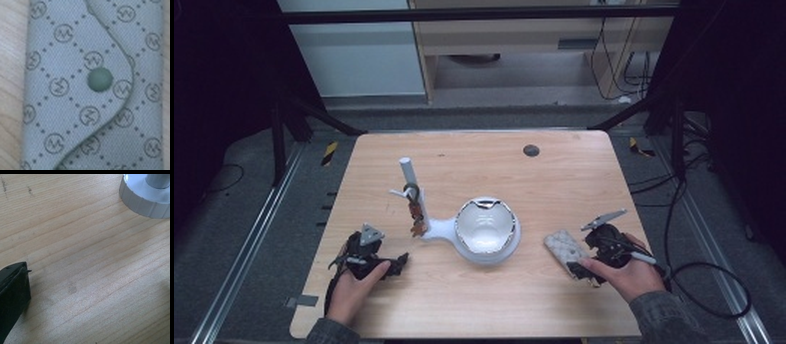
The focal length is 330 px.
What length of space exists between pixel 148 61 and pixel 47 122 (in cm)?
5.4

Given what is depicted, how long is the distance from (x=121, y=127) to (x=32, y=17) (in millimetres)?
64

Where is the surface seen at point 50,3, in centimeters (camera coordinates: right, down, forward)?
(-1.6, -3.7, 15.0)

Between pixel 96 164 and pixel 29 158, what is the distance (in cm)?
2.9

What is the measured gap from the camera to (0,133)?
15.9cm

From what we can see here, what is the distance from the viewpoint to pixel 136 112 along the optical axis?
0.468 feet

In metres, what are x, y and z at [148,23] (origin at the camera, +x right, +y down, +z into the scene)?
(0.029, -0.028, 0.157)

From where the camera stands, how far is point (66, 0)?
0.149m

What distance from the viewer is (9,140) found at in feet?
0.520

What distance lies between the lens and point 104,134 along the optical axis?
13.9cm

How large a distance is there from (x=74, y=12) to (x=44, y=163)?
0.219ft

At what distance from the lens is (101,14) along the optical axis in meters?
0.154

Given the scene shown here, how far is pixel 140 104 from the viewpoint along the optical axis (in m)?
0.144

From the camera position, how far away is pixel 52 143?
5.24 inches

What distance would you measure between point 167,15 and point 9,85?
9.0cm

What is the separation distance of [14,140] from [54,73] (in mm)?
43

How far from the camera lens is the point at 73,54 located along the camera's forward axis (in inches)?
5.64

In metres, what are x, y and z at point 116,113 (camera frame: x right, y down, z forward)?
(0.013, 0.012, 0.137)
